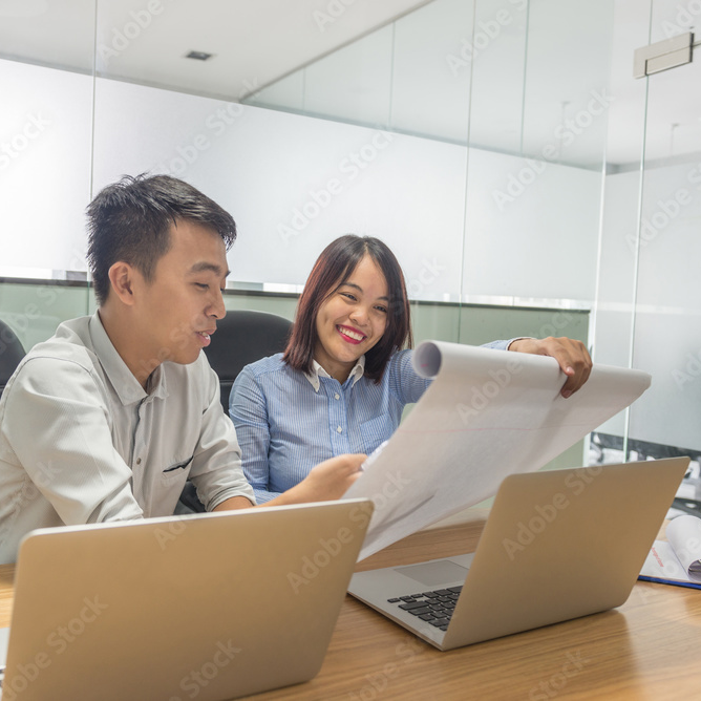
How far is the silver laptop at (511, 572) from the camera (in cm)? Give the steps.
Endpoints: (349, 589), (668, 508)
Real span ~ 35.3 cm
Span in the image = sqrt((668 - 349)**2 + (589 - 508)**2) = 329 px
Focal length ~ 670 px
Distance from the camera = focal length * real span / span in the image = 670 * 35.3 / 329 = 71.9 cm
